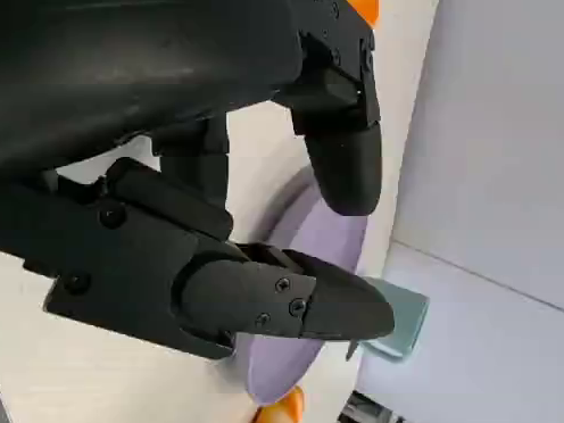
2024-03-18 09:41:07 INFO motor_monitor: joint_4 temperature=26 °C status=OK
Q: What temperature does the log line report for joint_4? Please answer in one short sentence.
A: The log line reports a temperature of 26 °C for joint_4.
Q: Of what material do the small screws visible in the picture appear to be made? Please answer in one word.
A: Metal
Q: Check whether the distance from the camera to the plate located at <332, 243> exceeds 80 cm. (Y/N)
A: N
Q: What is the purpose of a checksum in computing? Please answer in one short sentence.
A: A checksum is used to detect errors in data that has been stored or transmitted.
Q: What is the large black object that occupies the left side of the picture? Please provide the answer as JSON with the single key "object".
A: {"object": "robotic gripper"}
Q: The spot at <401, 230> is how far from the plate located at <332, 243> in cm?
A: 28.7 cm
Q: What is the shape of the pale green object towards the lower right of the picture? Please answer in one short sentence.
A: The visible part of the pale green object is roughly rectangular with rounded corners.
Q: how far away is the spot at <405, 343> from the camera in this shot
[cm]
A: 52.5 cm
